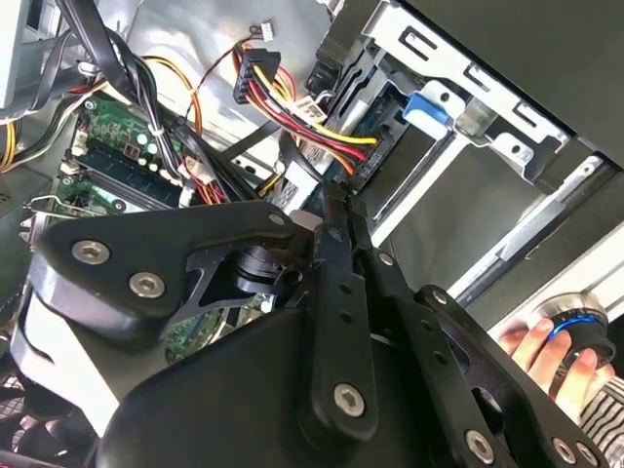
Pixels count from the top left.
the cage at pixel <487, 93> depth: 12.7 cm
pixel <505, 114> depth: 13.0 cm
pixel <363, 366> depth: 7.1 cm
